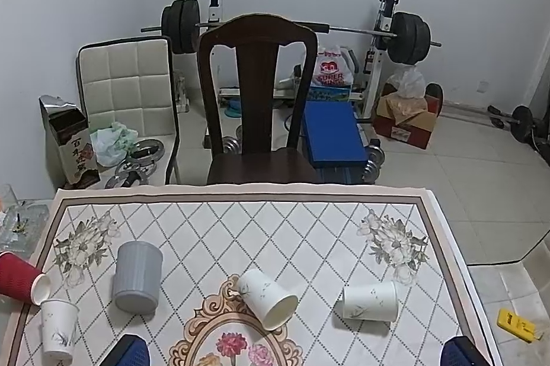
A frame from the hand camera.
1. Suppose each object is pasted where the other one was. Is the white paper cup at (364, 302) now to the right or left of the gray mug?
Left
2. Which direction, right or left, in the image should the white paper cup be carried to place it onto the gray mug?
Left
